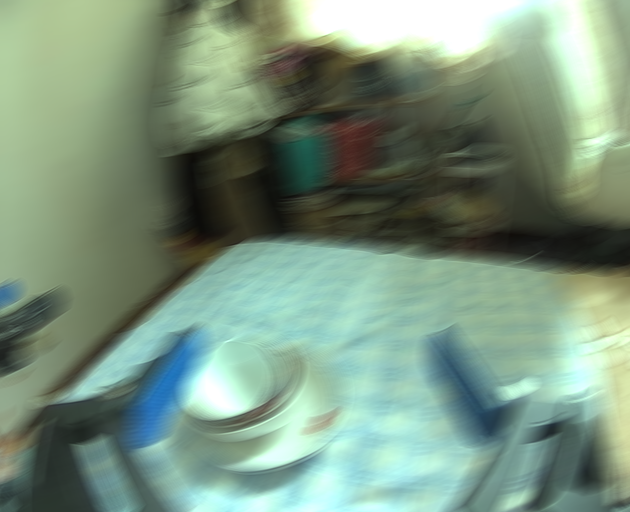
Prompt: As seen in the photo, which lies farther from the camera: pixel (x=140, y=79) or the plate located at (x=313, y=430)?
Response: Pixel (x=140, y=79)

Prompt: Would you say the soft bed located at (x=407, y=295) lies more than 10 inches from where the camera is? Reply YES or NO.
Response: YES

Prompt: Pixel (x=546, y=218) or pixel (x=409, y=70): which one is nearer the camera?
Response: Pixel (x=409, y=70)

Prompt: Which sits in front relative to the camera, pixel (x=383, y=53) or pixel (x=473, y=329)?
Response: Pixel (x=473, y=329)

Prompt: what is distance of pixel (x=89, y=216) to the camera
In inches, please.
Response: 35.7 inches

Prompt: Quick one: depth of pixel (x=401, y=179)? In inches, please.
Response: 42.6 inches

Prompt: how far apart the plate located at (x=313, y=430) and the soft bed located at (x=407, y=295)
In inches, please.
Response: 11.5 inches

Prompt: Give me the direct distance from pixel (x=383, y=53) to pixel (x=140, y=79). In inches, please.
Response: 45.8 inches

